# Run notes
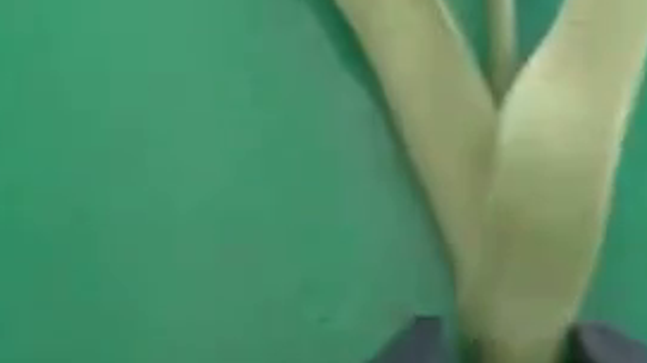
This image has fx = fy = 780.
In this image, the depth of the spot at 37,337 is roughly 11 cm.
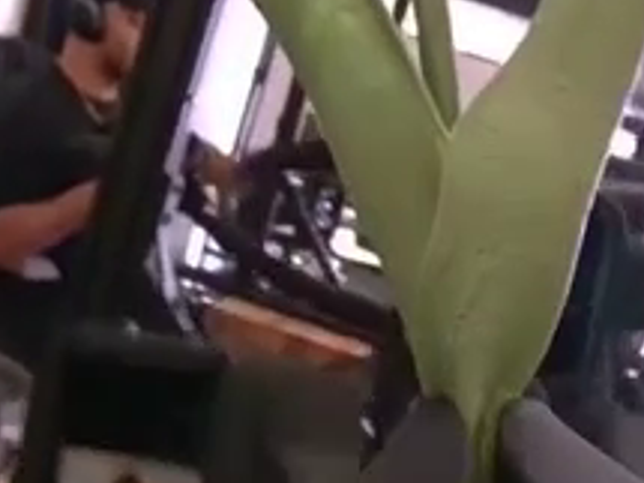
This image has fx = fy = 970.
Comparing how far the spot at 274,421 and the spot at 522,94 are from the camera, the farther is the spot at 274,421.
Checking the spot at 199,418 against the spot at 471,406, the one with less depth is the spot at 471,406.
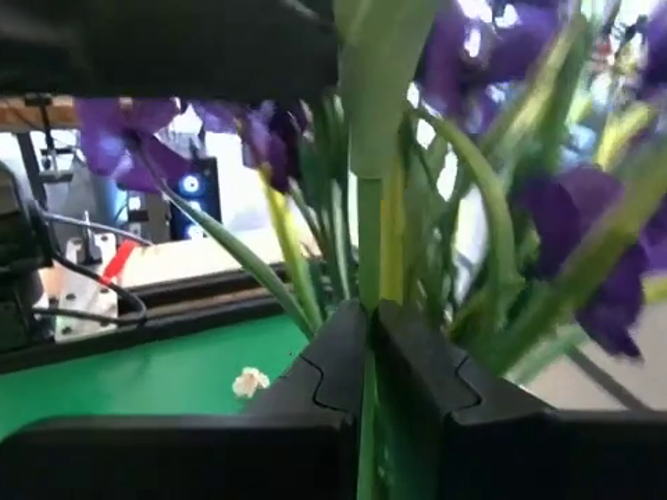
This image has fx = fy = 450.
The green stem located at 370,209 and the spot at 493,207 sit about 3 cm from each other.
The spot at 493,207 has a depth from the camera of 11 cm.
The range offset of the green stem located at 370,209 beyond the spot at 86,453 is 7 cm.
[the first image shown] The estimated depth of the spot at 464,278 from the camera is 10 cm.
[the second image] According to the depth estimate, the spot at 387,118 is 12 cm from the camera.
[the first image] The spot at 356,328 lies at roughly 11 cm from the camera.
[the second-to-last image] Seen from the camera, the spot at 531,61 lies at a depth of 11 cm.
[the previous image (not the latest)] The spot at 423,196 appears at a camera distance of 11 cm.
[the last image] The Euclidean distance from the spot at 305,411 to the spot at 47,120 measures 140 cm.
